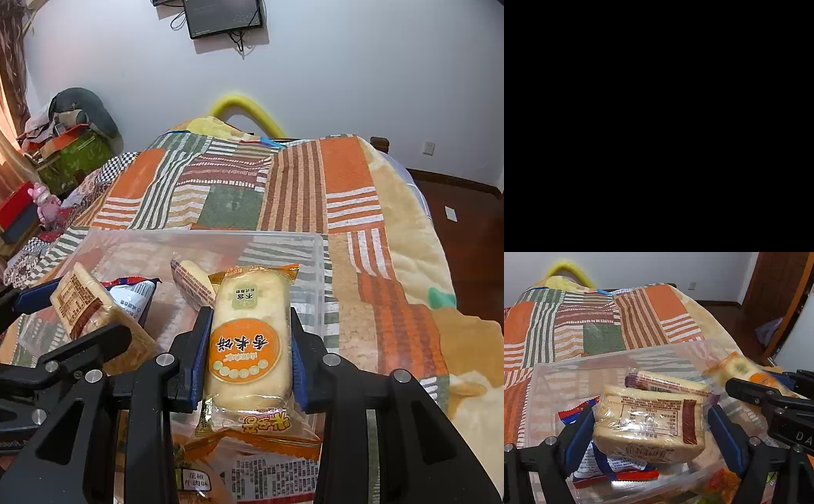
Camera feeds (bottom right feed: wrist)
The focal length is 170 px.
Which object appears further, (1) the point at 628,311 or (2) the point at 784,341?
(2) the point at 784,341

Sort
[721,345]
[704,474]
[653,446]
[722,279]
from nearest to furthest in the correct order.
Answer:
[653,446]
[704,474]
[721,345]
[722,279]

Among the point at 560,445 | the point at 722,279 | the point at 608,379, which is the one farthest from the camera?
the point at 722,279

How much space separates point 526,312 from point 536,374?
331 mm

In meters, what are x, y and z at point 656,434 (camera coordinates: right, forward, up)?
(-0.001, 0.094, -0.034)

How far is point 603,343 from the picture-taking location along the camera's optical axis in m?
0.401

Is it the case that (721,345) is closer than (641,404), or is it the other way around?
(641,404)

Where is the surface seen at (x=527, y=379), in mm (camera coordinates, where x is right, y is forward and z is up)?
(-249, 242, -9)

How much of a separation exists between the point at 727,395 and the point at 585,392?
224 millimetres

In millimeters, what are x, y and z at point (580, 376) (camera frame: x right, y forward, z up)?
(-131, 257, 0)

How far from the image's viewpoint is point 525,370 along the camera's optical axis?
1.039 ft

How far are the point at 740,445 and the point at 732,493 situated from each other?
83 mm

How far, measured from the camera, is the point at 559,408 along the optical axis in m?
0.205

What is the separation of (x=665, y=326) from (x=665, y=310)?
0.076 meters

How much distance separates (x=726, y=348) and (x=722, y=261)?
1.628 m

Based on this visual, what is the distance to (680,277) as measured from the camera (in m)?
1.440

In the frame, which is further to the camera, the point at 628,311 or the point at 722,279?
the point at 722,279

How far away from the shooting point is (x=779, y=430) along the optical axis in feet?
0.251

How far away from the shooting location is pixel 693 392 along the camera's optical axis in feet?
0.636

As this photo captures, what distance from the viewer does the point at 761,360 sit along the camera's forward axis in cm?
123.9

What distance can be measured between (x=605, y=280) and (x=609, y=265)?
14.0 cm

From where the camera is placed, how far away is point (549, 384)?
9.03 inches

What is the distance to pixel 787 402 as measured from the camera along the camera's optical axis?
87 millimetres
